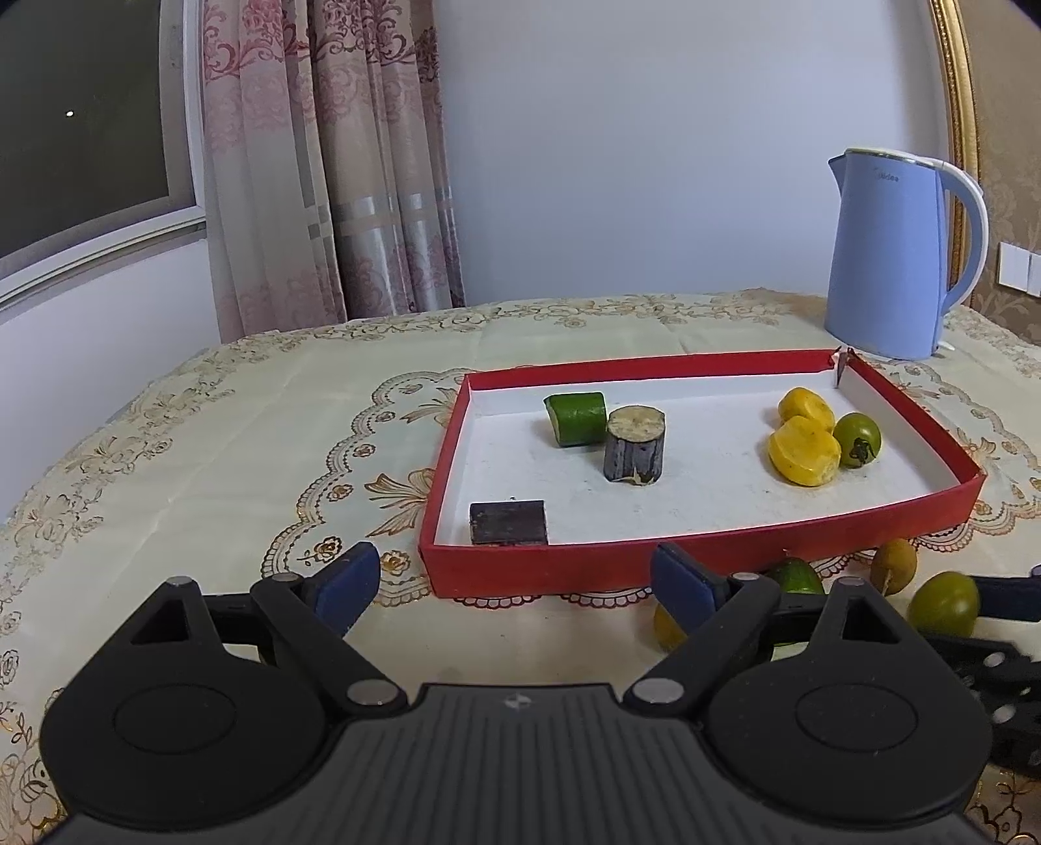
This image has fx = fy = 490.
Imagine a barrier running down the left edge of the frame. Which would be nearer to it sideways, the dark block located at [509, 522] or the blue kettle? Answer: the dark block
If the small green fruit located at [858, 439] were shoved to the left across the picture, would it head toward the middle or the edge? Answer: the middle
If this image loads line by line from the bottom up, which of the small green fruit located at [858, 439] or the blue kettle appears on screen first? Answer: the small green fruit
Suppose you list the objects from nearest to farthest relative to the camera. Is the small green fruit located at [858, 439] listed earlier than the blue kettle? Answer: yes
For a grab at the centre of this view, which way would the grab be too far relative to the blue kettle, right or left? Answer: left
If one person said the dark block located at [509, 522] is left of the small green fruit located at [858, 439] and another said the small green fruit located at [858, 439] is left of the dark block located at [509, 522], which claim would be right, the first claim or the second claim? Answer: the first claim
